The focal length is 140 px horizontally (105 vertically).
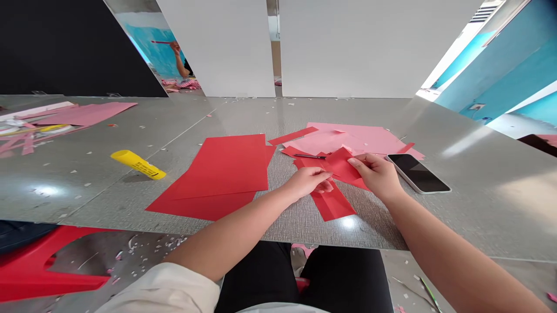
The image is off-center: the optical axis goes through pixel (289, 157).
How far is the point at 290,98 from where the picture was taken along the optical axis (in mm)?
860

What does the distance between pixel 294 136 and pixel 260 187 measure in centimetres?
27.7

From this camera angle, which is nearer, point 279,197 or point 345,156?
point 279,197

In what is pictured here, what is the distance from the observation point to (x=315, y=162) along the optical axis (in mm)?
381

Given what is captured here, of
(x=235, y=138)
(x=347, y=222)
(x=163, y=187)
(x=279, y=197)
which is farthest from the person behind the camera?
(x=235, y=138)

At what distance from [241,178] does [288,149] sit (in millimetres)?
184

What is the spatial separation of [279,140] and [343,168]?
0.916 feet

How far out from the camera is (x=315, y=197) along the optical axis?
11.75 inches

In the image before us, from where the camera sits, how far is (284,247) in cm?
49.5

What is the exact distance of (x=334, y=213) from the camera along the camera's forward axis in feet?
0.890

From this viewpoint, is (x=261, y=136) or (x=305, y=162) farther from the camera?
(x=261, y=136)

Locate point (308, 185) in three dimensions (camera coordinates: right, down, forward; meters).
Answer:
(0.035, 0.067, 0.245)

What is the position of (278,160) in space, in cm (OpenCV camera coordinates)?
(-3.0, 1.3, 39.5)

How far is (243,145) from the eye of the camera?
0.459 m

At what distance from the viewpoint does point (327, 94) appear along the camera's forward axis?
817mm

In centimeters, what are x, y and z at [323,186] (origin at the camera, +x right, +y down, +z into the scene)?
(7.1, 8.0, 28.4)

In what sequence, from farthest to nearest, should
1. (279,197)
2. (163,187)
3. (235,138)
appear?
(235,138) > (163,187) > (279,197)

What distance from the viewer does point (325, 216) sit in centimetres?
26.8

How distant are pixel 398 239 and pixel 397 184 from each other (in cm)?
13.3

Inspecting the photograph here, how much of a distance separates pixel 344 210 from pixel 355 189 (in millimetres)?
71

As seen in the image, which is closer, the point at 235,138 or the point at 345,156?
the point at 345,156

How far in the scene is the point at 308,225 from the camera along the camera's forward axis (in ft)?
0.838

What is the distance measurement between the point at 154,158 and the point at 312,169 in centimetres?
47.7
